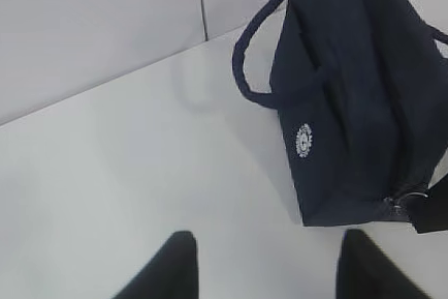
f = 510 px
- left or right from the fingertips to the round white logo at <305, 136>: Right
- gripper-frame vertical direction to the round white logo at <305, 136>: Down
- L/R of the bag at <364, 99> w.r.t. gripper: Right
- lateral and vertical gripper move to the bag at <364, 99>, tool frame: Right: 78 mm, then down: 42 mm
